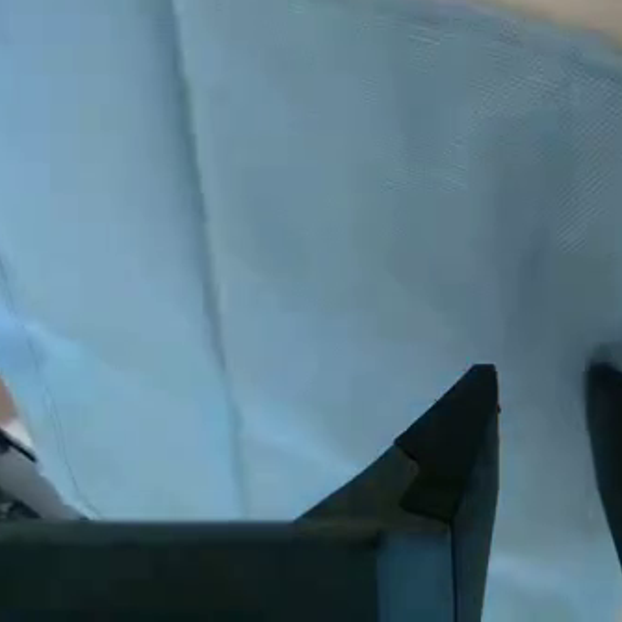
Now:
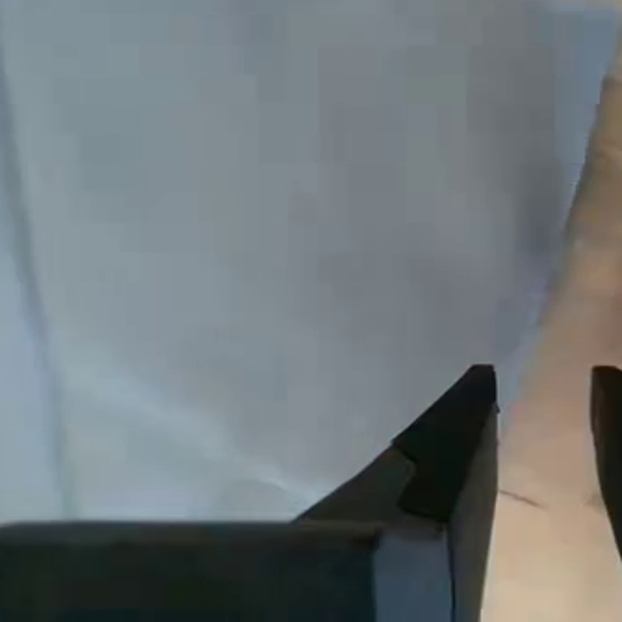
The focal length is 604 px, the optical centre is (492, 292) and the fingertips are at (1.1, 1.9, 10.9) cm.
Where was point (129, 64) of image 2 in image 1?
[300, 150]
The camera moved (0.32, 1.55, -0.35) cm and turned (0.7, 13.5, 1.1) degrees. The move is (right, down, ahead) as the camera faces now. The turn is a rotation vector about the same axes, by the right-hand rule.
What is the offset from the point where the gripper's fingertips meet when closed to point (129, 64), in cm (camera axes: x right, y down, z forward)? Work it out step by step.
Match in image 1: (300, 150)
Lens distortion: small
Without the rotation = (300, 150) rotated by (-0.7, -13.5, -1.1) degrees = (125, 148)
Parallax in y = 148 - 64 = 84 px
Pixels from centre = 148 - 292 = -144 px
Depth = (focal length * move down - pixels from centre * move ahead) / parallax = (604 * 1.55 - (-144) * (-0.35)) / 84 = (936.2 - 50.4) / 84 = 885.8 / 84 = 10.5 cm
Right of the camera = (x - centre x) * depth / focal length = (129 - 492) * 10.5 / 604 = -6.3 cm
Down from the camera = (y - centre y) * depth / focal length = (64 - 292) * 10.5 / 604 = -4.0 cm
From the fingertips = (right, down, depth) - fingertips = (-6.3, -4.0, 10.5) - (1.1, 1.9, 10.9) = (-7.4, -5.9, -0.4) cm
Between the fingers? no
